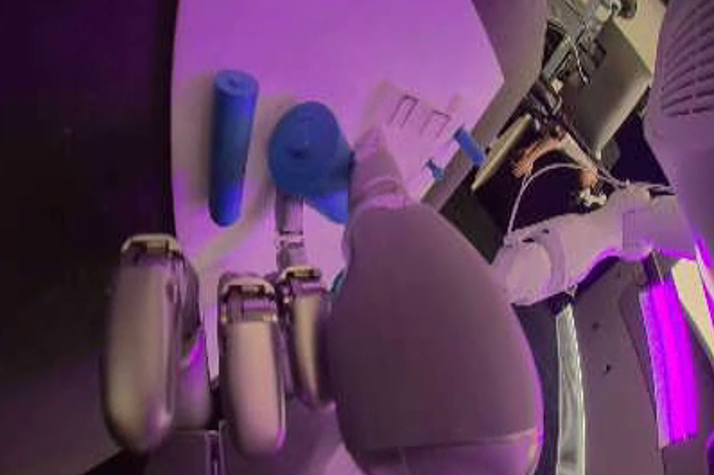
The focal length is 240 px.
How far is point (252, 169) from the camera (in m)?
0.107
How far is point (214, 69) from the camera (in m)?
0.064
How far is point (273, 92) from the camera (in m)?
0.086
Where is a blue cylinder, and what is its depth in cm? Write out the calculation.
Position in the image: (232, 146)
Edge pixels: (224, 226), (237, 73)
Size in the image = sqrt((237 - 224)**2 + (226 - 73)**2) = 154 px
Actual size ~ 4.9 cm
Distance = focal length * actual size / size in the image = 240 * 4.9 / 154 = 7.6 cm
